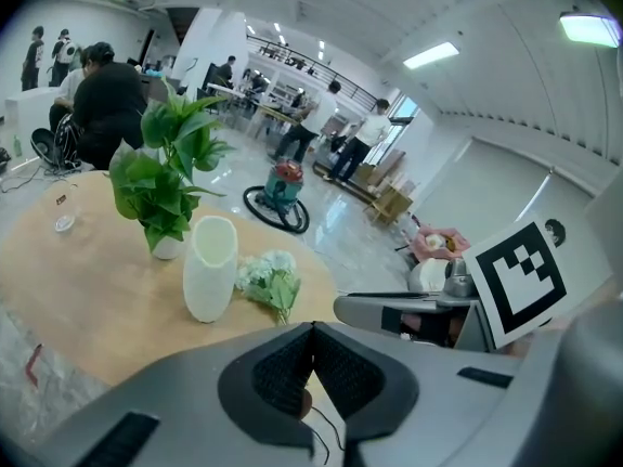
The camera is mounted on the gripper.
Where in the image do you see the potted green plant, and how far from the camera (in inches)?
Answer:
(168,179), 7.2 in
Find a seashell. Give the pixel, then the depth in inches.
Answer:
seashell not visible
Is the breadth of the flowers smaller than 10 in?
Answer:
yes
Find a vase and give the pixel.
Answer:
(211,268)
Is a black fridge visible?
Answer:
no
